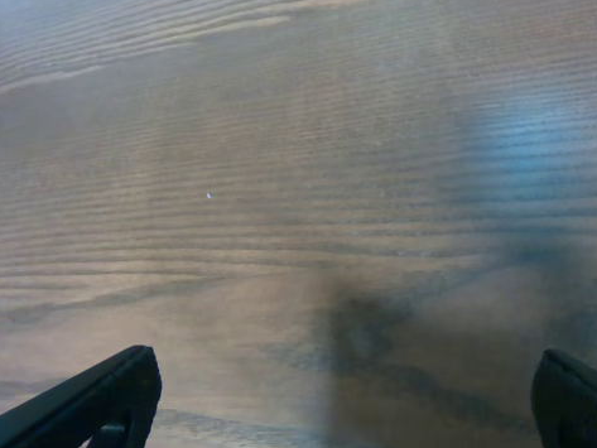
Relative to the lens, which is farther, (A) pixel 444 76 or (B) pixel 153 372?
(A) pixel 444 76

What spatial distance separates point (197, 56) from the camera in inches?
11.59

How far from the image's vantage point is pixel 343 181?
0.206 m

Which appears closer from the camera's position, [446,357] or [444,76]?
[446,357]

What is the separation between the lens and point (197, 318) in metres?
0.206

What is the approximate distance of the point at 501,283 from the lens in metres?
0.157

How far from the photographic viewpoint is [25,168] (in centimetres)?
31.3

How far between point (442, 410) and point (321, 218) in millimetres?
100

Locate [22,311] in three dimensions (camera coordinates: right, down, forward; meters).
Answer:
(-0.159, 0.051, 0.254)

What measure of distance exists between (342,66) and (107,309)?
189 millimetres

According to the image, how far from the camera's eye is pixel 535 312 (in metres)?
0.148

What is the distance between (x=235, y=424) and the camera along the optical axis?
17.7 cm

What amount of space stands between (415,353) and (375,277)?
0.037 m

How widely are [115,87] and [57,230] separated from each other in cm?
11.4

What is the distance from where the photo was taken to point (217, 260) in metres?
0.216

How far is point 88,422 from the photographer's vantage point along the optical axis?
76mm

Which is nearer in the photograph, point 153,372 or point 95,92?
point 153,372

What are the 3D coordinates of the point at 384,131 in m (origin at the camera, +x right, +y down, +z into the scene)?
(0.045, -0.048, 0.209)

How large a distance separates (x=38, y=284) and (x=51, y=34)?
0.821ft

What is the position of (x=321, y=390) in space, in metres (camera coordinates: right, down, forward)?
(0.010, 0.069, 0.168)

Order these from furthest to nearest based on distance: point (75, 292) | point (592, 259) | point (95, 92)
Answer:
point (95, 92) > point (75, 292) > point (592, 259)

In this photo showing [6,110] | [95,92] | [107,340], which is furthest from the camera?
[6,110]

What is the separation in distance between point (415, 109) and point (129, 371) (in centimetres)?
17.7
